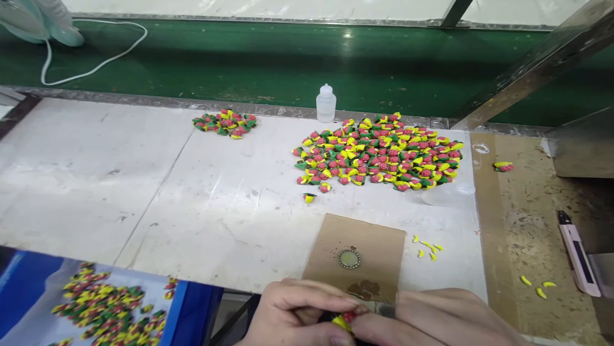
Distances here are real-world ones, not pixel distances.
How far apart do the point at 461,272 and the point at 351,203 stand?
0.197 meters

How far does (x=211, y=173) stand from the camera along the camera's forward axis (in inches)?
13.30

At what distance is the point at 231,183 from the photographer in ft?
1.059

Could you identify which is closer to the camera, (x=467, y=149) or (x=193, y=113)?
(x=467, y=149)

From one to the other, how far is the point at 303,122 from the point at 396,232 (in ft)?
1.039

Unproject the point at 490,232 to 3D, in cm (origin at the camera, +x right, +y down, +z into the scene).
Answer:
(28.2, 12.1, 23.5)

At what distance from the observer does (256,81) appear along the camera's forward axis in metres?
0.436

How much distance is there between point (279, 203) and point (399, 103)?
370 millimetres

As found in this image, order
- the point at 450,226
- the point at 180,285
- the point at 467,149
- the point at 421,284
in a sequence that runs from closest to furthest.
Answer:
1. the point at 421,284
2. the point at 450,226
3. the point at 467,149
4. the point at 180,285

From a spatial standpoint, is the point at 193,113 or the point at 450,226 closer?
the point at 450,226

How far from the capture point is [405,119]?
33.4 cm

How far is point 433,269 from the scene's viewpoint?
0.224 metres

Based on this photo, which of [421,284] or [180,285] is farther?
[180,285]

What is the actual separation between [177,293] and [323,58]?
0.769 m

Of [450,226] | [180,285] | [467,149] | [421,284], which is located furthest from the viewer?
[180,285]

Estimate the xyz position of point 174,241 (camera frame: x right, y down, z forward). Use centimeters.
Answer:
(-21.7, 15.1, 29.1)

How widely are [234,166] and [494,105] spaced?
44.7 centimetres

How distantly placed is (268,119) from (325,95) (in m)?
0.143

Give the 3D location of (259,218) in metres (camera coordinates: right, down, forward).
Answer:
(-0.079, 0.101, 0.289)

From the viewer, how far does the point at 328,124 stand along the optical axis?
13.73 inches

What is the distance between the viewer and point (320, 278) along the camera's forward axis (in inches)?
8.96

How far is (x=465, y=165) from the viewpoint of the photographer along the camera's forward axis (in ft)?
0.923

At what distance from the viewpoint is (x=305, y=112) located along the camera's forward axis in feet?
1.211
